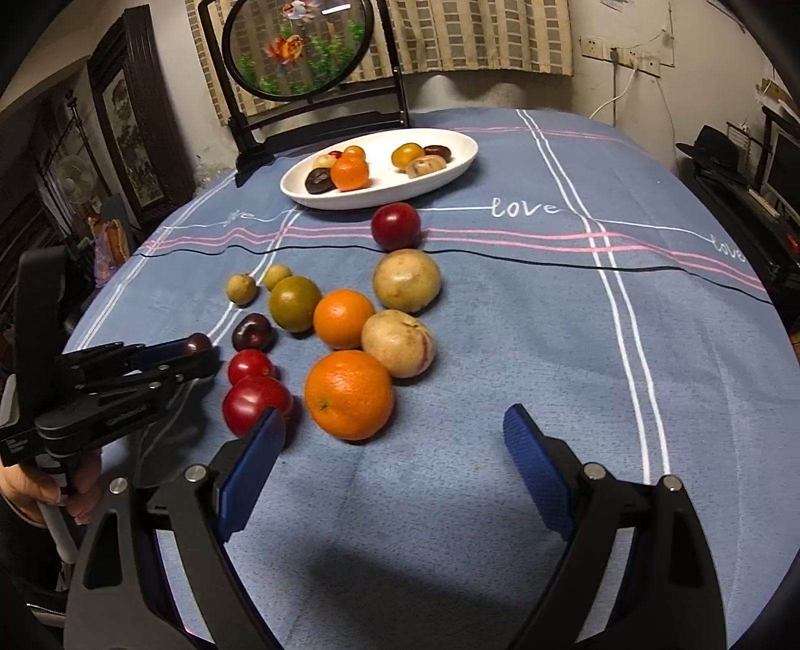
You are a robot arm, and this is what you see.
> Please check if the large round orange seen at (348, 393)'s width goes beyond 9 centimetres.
Nope
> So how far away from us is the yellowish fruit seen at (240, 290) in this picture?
23.6 centimetres
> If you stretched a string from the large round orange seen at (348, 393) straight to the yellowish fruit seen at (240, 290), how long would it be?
16.5 centimetres
